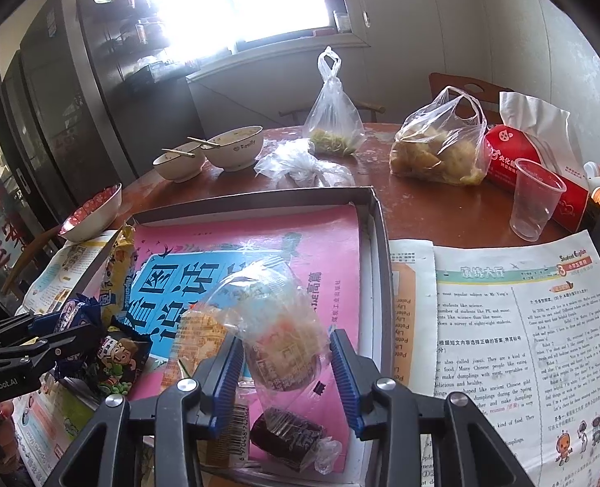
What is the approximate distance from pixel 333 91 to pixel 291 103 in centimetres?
89.2

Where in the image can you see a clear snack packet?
[274,312]

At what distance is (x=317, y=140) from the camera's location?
0.409 m

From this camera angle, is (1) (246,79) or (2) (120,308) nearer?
(2) (120,308)

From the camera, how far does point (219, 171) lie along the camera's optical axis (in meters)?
0.450

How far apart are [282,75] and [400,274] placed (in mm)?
1200

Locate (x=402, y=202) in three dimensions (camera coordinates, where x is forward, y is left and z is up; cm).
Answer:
(27.2, -11.8, 4.9)

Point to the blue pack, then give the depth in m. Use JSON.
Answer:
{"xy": [72, 312], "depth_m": 0.129}

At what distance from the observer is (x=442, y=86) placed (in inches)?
29.50

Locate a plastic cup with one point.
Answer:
(535, 197)

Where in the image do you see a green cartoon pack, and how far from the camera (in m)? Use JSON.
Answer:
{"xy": [117, 362], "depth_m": 0.129}

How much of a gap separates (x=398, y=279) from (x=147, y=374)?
20.5 cm

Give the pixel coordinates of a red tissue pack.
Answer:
(505, 149)

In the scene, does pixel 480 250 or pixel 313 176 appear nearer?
pixel 480 250

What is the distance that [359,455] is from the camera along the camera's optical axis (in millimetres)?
86

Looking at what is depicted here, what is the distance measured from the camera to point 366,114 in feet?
3.355

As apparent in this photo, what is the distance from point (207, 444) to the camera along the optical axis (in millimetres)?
73

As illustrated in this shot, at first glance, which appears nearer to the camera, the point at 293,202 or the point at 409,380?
the point at 409,380

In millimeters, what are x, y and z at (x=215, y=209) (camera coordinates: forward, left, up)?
(270, 94, 40)

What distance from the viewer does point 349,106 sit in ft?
1.165

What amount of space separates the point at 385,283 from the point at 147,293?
210 mm

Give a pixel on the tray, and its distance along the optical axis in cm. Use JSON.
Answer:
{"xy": [381, 246], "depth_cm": 17.2}

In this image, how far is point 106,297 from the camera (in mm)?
158
